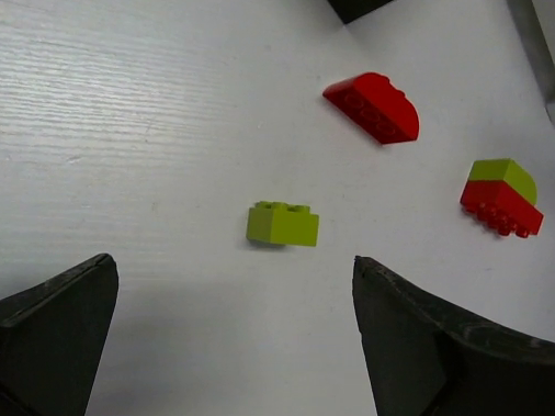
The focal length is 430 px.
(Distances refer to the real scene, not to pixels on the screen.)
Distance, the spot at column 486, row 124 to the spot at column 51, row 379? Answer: roughly 0.383 meters
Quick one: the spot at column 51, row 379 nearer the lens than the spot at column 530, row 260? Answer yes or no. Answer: Yes.
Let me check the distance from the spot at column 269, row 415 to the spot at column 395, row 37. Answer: Close to 0.283 meters.
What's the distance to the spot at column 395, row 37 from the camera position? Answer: Depth: 0.324 meters.
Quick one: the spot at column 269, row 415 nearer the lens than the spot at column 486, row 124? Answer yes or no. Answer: Yes.
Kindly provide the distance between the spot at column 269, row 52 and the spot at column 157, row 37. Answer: About 0.071 meters.
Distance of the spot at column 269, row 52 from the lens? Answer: It's about 0.273 meters away.
